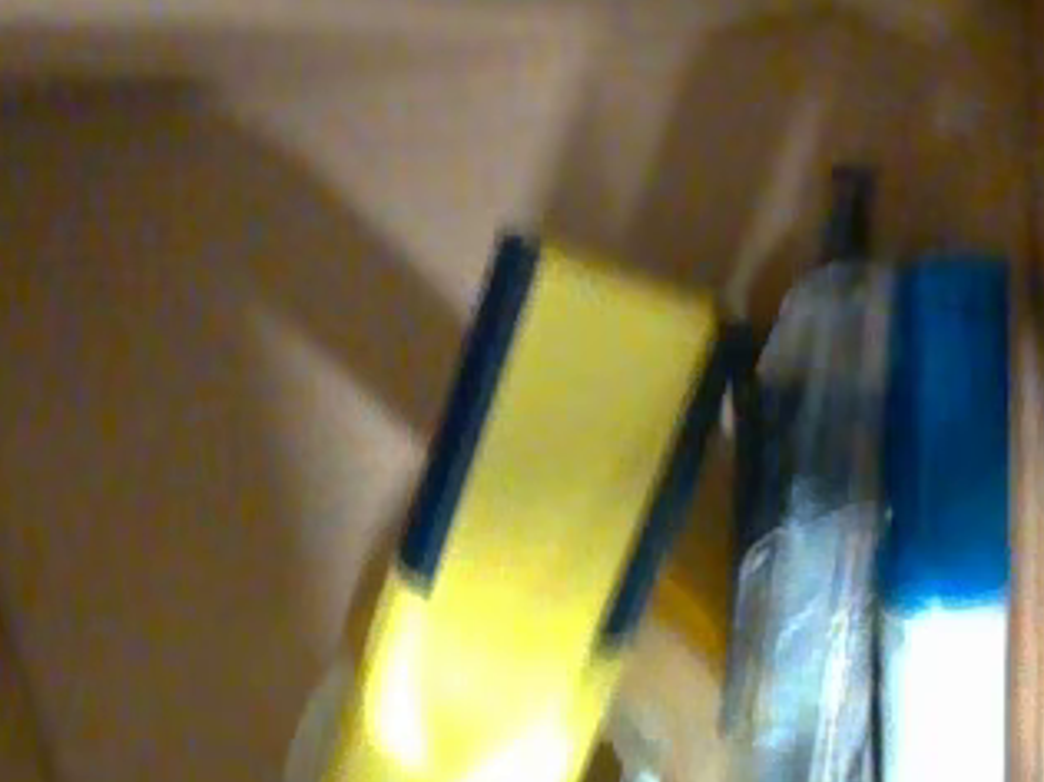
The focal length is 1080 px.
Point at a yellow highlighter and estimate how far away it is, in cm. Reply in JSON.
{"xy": [588, 392], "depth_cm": 9.3}
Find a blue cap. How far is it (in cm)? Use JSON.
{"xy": [946, 389], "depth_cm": 11.3}
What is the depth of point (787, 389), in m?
0.112
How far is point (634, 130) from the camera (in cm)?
11.7
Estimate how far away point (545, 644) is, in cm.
9.9
